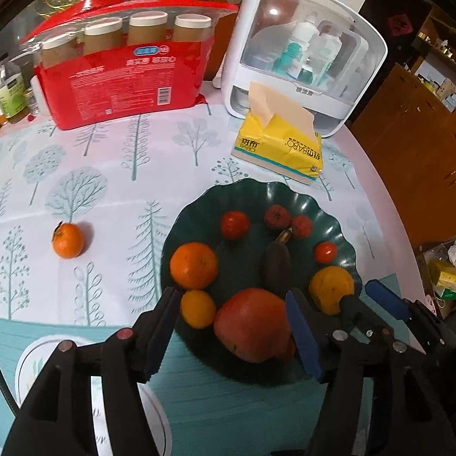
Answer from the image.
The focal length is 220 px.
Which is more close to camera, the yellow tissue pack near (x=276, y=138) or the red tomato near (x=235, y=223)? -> The red tomato is closer to the camera.
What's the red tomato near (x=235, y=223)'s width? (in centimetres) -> Probably around 3.0 cm.
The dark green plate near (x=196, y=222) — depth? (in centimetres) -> Roughly 23.3 cm from the viewpoint.
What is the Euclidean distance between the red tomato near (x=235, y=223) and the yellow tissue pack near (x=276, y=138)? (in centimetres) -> It comes to 14.6 cm.
